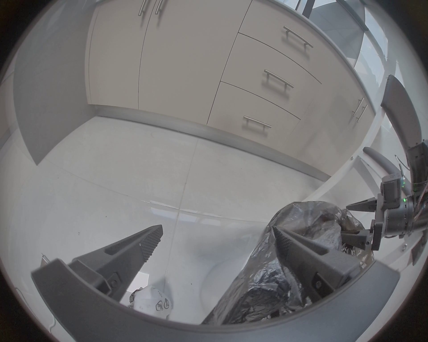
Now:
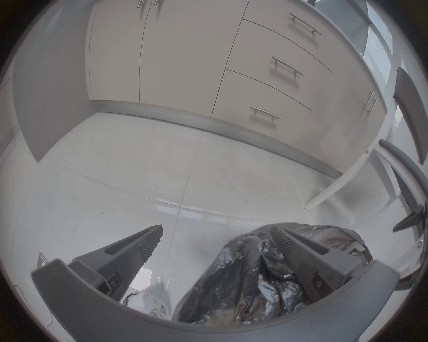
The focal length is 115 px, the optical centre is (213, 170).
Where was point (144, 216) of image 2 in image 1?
[145, 219]
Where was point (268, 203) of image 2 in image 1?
[259, 206]
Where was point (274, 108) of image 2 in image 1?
[265, 118]
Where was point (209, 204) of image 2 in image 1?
[205, 207]
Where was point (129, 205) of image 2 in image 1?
[131, 209]
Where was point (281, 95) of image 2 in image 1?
[272, 106]
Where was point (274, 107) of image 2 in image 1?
[266, 117]
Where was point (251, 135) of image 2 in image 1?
[243, 142]
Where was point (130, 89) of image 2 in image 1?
[129, 96]
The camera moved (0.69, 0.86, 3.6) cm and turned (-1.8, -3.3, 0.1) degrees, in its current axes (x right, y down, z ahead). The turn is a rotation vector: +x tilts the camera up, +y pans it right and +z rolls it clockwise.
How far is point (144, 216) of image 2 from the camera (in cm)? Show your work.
In image 1: (145, 219)
Lens distortion: too large to triangulate
Depth ~ 26.6 cm
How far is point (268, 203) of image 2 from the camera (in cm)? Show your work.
In image 1: (259, 206)
Lens distortion: small
With the camera's turn undone = (259, 206) rotated by (1.8, 3.3, -0.1) degrees = (266, 203)
Shift in x = 266 - 268 = -2 px, too small to triangulate
Depth ~ 40.5 cm
